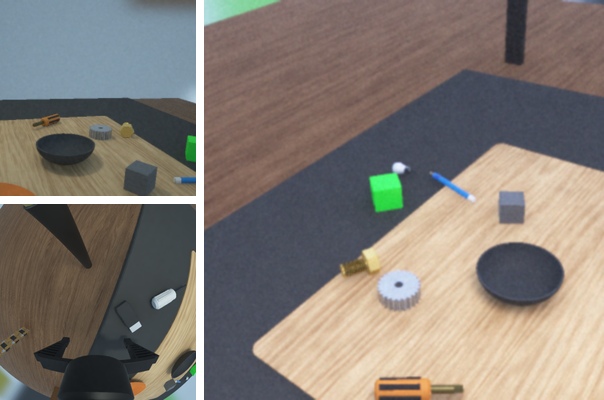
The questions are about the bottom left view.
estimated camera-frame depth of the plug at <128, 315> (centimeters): 12
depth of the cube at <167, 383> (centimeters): 17
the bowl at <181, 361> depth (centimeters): 13
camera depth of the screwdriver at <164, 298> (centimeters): 11
